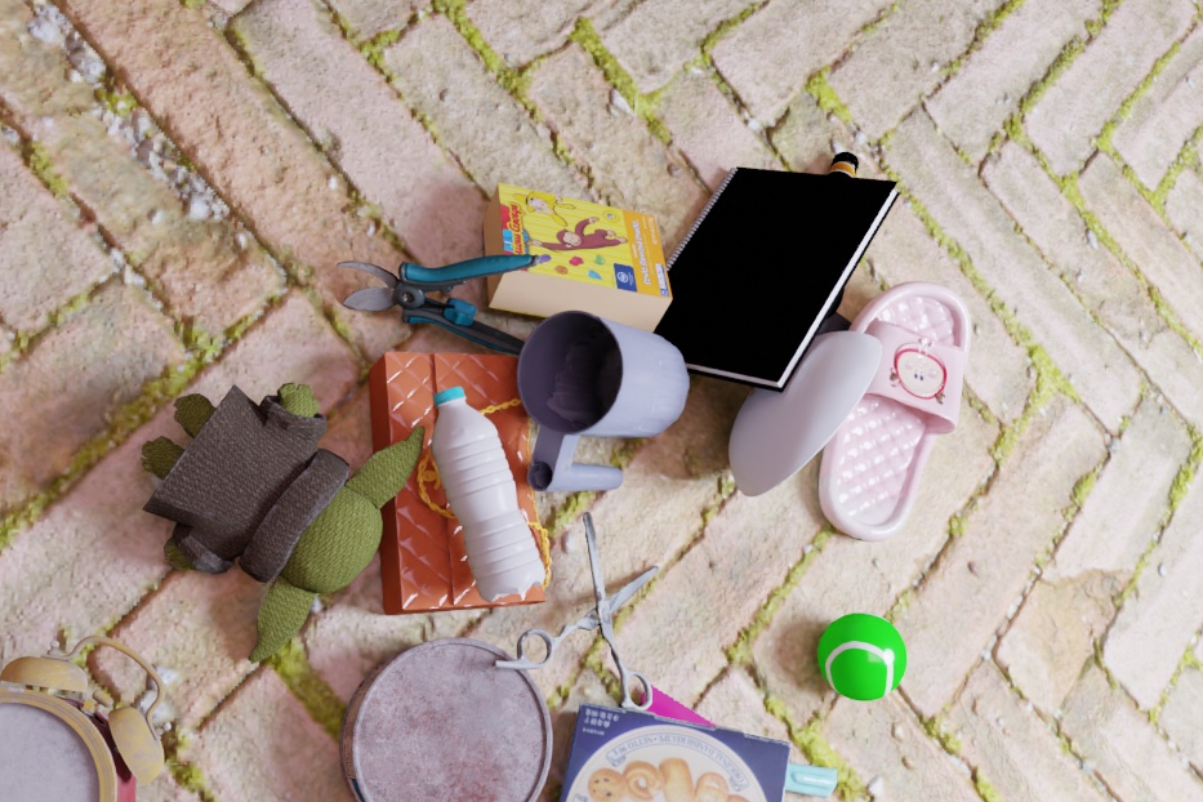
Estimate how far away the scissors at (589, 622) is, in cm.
81.1
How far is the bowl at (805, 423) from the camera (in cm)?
86.7
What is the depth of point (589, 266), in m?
0.85
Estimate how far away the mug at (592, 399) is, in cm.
82.7
